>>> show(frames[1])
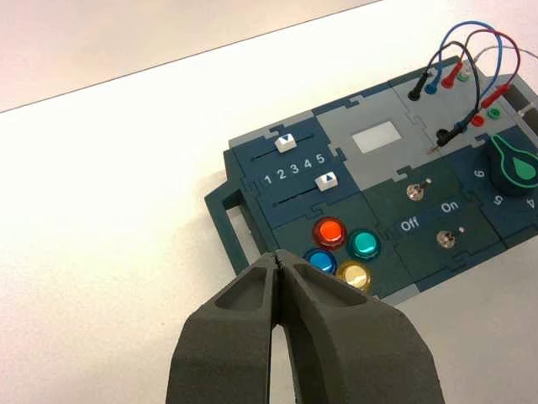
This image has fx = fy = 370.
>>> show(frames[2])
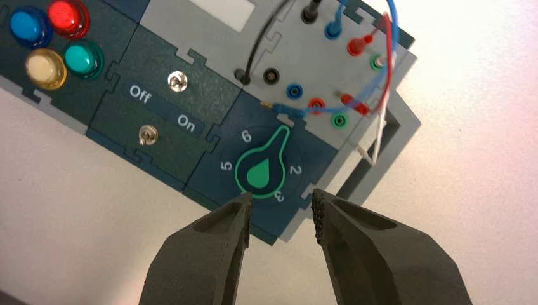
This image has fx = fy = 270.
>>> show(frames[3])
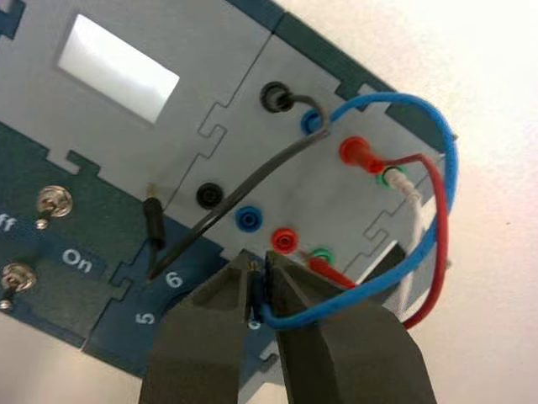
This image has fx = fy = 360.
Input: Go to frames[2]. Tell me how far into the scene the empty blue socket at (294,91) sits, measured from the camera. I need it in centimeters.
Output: approximately 22.6 centimeters
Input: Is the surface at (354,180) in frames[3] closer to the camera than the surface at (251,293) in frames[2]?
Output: yes
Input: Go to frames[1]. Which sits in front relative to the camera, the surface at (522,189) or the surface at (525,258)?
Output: the surface at (522,189)
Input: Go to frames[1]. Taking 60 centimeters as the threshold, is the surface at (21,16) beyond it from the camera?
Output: no
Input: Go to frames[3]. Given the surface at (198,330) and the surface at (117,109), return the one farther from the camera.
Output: the surface at (117,109)
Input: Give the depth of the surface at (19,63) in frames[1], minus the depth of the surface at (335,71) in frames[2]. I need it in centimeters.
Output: 20.4 centimeters
